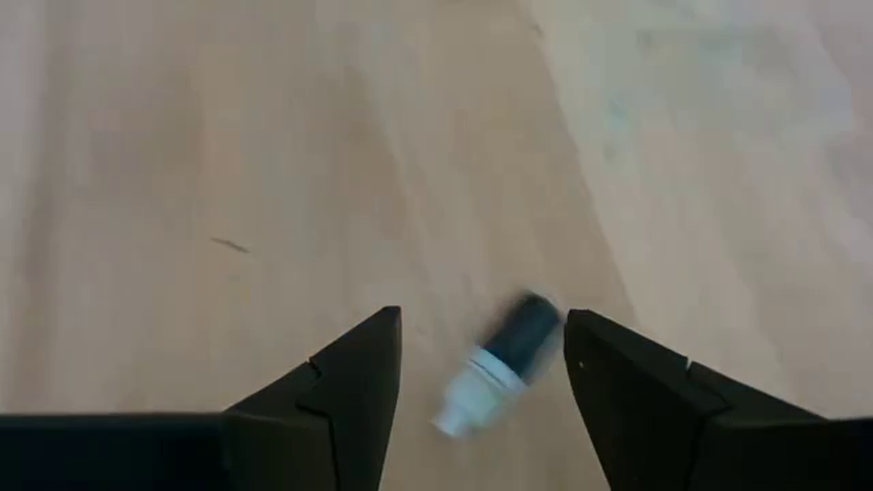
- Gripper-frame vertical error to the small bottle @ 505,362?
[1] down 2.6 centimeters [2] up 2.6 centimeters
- 1
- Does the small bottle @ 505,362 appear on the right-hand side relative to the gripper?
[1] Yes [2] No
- 1
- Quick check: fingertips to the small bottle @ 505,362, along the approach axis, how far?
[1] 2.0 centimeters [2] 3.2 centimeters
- 1
